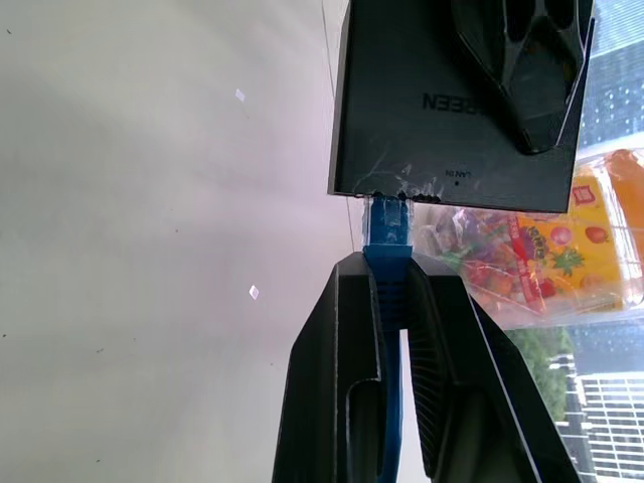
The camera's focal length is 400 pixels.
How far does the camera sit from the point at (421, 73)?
Roughly 0.08 m from the viewpoint.
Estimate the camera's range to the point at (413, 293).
0.08 m from the camera.
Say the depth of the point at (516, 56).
0.07 m or so.
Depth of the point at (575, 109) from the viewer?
The depth is 0.08 m.
